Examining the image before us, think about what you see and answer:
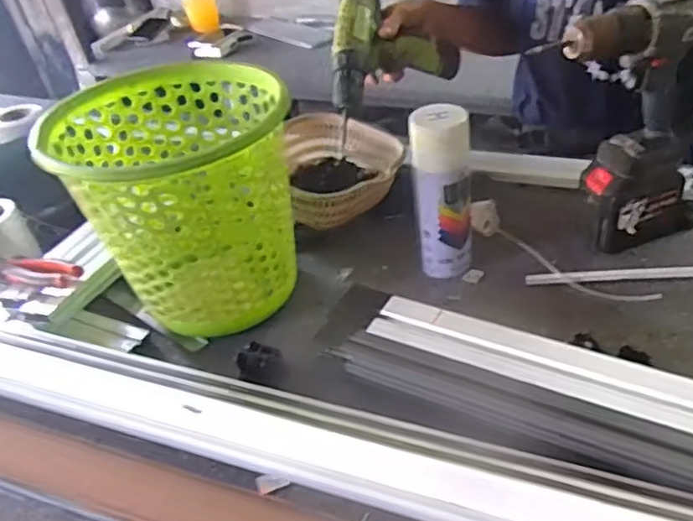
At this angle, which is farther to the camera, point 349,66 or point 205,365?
point 349,66

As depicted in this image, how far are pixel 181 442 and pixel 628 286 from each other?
0.52m

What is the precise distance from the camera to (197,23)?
194.7cm

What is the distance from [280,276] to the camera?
2.509 feet

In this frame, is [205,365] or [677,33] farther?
[205,365]

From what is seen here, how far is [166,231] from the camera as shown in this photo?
2.144 ft

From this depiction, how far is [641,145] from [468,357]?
336 mm

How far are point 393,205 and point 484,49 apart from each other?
1.022ft

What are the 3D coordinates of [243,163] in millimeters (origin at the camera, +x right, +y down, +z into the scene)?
(-95, -91, 636)

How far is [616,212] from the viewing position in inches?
29.74

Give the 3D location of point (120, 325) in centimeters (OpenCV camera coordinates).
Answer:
(-28.8, 8.7, 85.9)

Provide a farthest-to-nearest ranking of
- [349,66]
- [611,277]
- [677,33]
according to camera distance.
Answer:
[349,66]
[611,277]
[677,33]

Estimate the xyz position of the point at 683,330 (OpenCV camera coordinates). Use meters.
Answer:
(0.371, 0.077, 0.662)

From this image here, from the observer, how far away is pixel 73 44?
189.5cm

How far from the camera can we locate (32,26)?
7.430 feet

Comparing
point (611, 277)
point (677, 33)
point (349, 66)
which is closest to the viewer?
point (677, 33)

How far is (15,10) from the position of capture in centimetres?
220.2

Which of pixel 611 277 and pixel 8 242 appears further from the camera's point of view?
pixel 8 242

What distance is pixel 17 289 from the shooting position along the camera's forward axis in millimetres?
809

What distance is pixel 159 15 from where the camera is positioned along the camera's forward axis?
84.74 inches

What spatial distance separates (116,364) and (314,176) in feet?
1.37

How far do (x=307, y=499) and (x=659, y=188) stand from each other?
1.781 ft

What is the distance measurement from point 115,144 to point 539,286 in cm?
52.7
